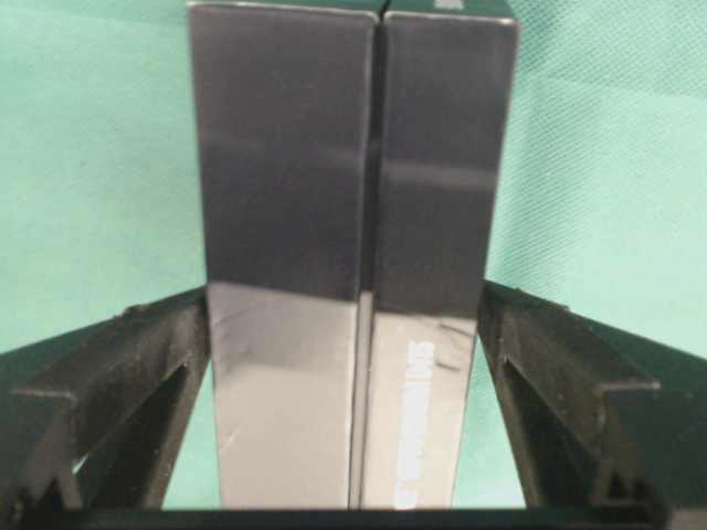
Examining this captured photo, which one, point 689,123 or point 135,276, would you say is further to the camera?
point 135,276

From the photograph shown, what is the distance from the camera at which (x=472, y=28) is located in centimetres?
11.0

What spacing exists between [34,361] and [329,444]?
2.69 inches

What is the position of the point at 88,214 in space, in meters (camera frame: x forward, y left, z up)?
(0.237, 0.086, 0.020)

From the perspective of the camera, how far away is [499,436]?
262mm

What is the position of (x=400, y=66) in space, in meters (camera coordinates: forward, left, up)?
(0.114, -0.008, 0.033)

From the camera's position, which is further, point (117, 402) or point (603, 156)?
point (603, 156)

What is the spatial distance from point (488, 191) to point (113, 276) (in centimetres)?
16.3

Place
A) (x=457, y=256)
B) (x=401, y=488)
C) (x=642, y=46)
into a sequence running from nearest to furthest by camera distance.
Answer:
(x=457, y=256)
(x=401, y=488)
(x=642, y=46)

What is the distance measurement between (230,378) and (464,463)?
147mm

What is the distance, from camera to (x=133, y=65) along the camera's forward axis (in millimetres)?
210

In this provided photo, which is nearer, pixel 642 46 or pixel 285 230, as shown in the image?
pixel 285 230

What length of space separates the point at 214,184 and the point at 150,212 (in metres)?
0.11

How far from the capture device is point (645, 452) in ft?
0.28

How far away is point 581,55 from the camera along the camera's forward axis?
195 millimetres

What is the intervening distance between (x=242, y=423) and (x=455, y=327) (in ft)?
0.17

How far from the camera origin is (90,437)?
100mm

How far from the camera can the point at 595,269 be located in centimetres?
22.5

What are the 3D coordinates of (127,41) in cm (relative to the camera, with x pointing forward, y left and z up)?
(20.7, 6.4, 6.8)

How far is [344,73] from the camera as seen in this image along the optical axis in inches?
4.51

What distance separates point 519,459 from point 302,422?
0.149ft

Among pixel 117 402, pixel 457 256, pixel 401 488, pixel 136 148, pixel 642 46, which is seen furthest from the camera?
pixel 136 148

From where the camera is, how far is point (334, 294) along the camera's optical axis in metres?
0.14
